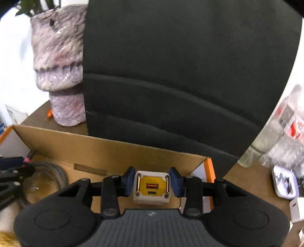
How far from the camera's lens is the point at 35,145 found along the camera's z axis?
0.594 feet

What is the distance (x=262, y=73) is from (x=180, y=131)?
13.0 centimetres

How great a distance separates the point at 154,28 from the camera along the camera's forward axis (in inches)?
4.68

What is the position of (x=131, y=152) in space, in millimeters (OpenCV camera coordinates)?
(-25, 19, 167)

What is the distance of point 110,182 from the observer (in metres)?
0.09

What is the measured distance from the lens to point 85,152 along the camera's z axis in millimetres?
177

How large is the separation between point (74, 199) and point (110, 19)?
179 mm

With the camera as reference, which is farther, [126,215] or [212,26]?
[212,26]

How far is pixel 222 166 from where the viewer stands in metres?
0.20

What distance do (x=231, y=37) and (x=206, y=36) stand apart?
26mm

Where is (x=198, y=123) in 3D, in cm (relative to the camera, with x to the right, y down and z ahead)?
(5.9, -1.7, 17.4)

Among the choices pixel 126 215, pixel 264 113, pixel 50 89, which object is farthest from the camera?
pixel 50 89

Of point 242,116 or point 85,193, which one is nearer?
point 85,193

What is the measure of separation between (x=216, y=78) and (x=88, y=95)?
177mm

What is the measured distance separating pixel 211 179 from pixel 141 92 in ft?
0.43

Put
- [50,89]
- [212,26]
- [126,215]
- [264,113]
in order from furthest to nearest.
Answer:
[50,89]
[264,113]
[212,26]
[126,215]

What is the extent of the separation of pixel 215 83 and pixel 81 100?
23.8 centimetres

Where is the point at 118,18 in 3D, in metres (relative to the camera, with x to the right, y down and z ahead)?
(-0.039, -0.134, 0.116)

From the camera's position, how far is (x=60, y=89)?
194 millimetres

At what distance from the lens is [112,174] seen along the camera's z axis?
20.5 cm

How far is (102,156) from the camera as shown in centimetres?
17.8

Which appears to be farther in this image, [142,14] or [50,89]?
[50,89]

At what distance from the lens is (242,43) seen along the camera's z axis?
9.6 centimetres
